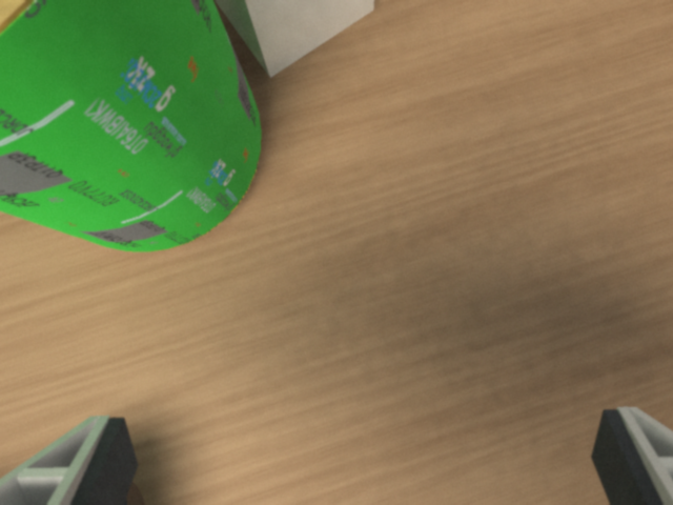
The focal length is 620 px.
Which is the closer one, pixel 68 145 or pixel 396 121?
pixel 68 145

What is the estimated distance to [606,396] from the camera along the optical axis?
174 millimetres

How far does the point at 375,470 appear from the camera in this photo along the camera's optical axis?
0.174 meters

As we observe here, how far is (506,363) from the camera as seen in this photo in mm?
176

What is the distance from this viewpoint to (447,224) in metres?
0.182

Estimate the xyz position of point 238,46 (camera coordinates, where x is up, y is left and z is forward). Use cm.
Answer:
(6.2, 3.0, 19.0)

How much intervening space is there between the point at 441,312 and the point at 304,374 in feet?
0.141

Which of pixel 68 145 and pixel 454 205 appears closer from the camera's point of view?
pixel 68 145

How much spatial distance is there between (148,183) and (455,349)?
0.098 meters

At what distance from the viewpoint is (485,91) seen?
187 mm

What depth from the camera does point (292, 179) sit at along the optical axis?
0.185 m

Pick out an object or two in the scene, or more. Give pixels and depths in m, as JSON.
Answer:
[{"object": "can", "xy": [92, 116], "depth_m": 0.091}]

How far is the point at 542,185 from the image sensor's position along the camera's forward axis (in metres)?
0.183

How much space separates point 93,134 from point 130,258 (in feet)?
0.303

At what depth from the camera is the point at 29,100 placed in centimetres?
8.0

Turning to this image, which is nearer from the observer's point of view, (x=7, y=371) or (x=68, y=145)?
(x=68, y=145)

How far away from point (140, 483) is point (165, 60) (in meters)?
0.124

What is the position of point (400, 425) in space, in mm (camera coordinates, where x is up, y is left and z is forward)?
(-49, -18, 175)
